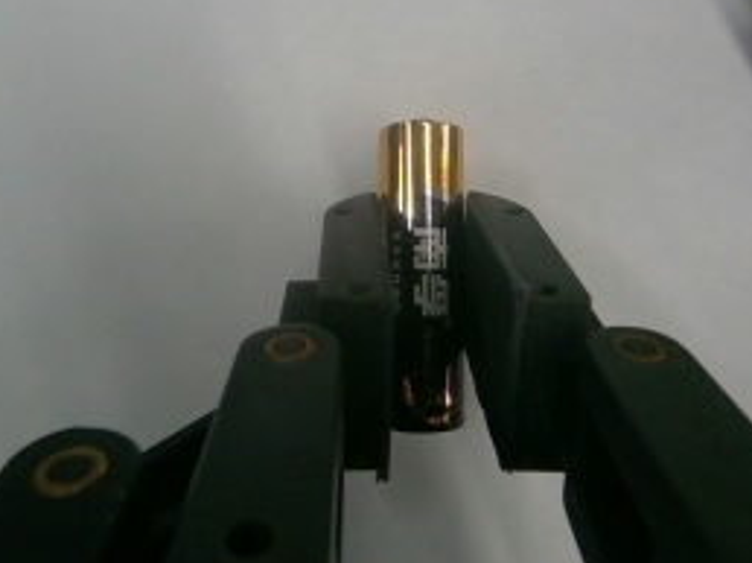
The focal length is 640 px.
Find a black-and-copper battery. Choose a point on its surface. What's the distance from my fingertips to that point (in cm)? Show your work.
Where the fingertips would meet: at (413, 258), depth ≈ 11.2 cm
Black-and-copper battery: at (421, 141), depth ≈ 9.2 cm
Ahead = object depth − fingertip depth = 9.2 − 11.2 = -2.0 cm
Right of the fingertips ≈ 0.0 cm
Down from the fingertips ≈ -1.8 cm
Straight-line distance = √(ahead² + right² + down²) = √((-2.0)² + 0.0² + (-1.8)²) = 2.7 cm
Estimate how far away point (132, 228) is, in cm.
13.2
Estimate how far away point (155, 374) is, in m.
0.127
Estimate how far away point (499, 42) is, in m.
0.137
